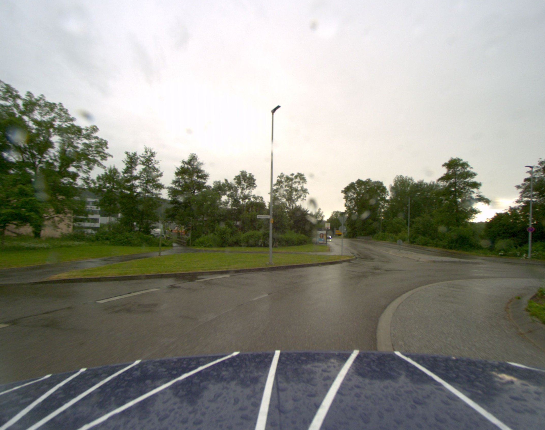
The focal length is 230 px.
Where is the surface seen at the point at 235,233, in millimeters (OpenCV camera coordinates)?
(-5959, 3161, 38374)

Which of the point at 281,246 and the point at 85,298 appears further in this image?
the point at 281,246

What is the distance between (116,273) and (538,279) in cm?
1874

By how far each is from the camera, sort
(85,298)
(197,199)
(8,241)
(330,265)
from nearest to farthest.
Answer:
1. (85,298)
2. (330,265)
3. (8,241)
4. (197,199)

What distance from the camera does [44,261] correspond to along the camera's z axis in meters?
13.6

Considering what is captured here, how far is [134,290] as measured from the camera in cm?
729

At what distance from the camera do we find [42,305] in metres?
5.77

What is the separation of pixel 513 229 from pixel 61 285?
38047mm

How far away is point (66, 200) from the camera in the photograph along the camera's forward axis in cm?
2412

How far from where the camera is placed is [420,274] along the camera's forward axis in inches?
442

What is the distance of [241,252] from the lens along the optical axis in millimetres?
22579

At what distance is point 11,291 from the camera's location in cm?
747

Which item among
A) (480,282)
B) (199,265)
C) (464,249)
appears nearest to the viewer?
(480,282)

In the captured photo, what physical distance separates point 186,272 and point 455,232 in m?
33.8

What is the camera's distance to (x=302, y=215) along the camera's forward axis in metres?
41.6

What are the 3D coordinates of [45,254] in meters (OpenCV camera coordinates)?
(-15.82, 2.77, 16.46)

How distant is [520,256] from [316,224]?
1290 inches

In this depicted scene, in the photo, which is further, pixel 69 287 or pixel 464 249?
pixel 464 249

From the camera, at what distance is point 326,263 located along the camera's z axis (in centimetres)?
1447

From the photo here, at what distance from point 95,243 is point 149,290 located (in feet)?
78.2

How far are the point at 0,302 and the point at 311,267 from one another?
11432 millimetres

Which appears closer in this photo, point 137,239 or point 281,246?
point 137,239

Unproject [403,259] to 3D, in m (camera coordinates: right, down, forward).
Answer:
(11.28, 3.85, 19.42)
